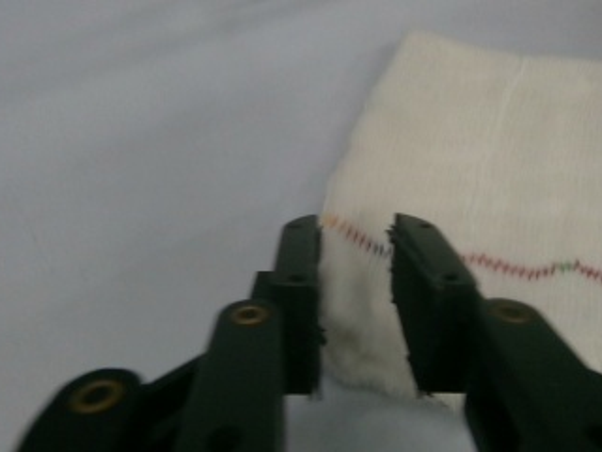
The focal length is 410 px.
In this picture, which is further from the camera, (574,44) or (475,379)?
(574,44)

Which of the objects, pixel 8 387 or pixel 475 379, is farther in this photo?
pixel 8 387

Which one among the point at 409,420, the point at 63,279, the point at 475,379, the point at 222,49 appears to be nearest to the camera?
the point at 475,379

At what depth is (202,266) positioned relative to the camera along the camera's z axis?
0.434 ft

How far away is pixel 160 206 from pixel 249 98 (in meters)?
0.056

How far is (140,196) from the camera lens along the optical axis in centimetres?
14.1

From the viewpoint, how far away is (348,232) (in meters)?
0.108

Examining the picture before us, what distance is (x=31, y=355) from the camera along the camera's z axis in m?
0.119

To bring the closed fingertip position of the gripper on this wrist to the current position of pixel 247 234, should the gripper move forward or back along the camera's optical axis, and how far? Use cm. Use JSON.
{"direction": "forward", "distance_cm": 2.5}

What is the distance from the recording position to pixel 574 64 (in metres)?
0.154

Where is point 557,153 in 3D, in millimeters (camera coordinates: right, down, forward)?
(88, -25, 136)

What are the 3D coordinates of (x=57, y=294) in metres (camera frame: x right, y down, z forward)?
(-0.074, 0.021, 0.126)

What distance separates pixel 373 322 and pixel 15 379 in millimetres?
100

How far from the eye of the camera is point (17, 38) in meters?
0.167

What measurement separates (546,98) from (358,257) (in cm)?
10.4

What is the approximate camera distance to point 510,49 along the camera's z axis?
18.3cm

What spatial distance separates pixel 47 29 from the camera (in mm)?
170

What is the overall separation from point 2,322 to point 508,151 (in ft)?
0.548

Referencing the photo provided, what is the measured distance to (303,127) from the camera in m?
0.158

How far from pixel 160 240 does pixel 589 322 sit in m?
0.127

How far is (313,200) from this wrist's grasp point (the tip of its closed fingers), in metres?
0.037

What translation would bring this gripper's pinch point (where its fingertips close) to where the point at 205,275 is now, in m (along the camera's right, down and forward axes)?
(-0.044, 0.008, 0.018)

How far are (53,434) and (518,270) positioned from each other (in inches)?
4.37

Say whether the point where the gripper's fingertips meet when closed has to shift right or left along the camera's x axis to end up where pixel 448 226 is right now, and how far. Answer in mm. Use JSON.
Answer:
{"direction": "right", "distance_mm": 30}

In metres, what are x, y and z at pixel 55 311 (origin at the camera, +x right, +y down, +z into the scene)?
(-0.073, 0.026, 0.124)

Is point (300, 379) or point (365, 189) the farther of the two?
point (365, 189)

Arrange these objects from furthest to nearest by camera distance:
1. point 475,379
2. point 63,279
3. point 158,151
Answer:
point 158,151 → point 63,279 → point 475,379
